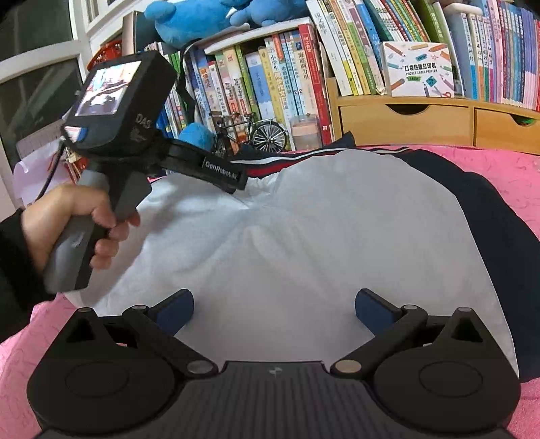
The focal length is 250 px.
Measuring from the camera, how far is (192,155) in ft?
0.596

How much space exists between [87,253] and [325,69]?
41.6 centimetres

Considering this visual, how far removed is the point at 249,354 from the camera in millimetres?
127

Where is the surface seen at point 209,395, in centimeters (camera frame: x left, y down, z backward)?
(1.4, 3.5, -4.6)

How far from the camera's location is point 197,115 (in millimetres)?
432

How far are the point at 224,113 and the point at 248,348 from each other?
1.389 feet

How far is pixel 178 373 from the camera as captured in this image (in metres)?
0.054

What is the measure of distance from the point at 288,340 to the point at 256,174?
212 mm

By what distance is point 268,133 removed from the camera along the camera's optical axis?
1.440ft

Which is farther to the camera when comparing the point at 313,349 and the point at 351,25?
the point at 351,25

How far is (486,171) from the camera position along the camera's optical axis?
0.250 meters

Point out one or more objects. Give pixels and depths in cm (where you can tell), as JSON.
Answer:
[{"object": "pink cover", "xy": [506, 168]}, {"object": "jacket", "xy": [303, 236], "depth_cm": 18.3}]

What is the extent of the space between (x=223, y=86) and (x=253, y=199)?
1.023 ft

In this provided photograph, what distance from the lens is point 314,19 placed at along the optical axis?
326mm

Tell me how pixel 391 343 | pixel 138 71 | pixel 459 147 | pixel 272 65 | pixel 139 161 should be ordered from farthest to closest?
pixel 272 65
pixel 459 147
pixel 139 161
pixel 138 71
pixel 391 343

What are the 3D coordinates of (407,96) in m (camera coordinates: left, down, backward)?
(-0.205, -0.213, -0.315)

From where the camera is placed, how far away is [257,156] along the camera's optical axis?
1.122ft
